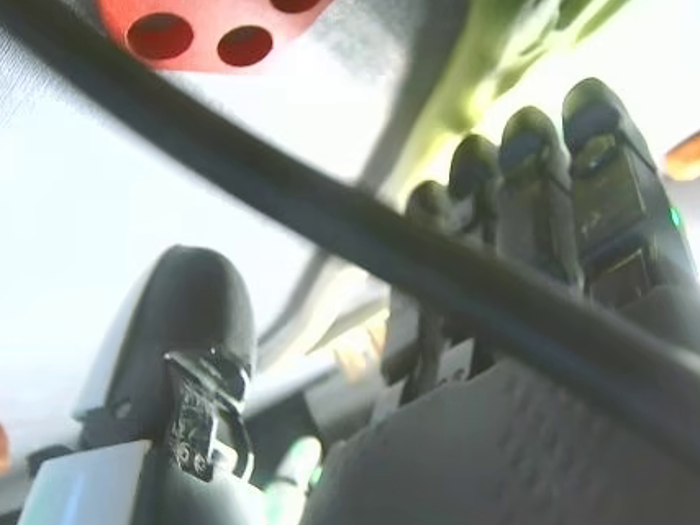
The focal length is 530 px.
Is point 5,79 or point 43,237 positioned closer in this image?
point 5,79

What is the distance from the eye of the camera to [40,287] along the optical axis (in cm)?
21.3

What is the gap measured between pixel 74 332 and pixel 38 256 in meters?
0.082

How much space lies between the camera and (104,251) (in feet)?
0.676

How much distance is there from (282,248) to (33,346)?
0.119m

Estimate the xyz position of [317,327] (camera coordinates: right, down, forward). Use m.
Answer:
(-0.022, 0.046, 0.379)

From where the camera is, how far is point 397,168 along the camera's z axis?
0.220 meters

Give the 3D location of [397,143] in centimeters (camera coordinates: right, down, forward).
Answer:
(1.9, -4.8, 21.3)

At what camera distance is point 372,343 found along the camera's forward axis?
0.473 m

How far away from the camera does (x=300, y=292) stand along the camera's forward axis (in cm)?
35.7

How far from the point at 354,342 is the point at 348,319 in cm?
2.4

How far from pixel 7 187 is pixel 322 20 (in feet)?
0.313

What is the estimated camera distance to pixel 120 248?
0.209m

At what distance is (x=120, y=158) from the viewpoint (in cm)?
16.2

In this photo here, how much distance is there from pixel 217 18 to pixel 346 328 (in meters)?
0.365

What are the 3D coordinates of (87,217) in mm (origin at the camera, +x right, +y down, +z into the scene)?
(-83, -14, 183)

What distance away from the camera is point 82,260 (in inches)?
8.16

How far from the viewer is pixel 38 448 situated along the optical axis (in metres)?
0.451
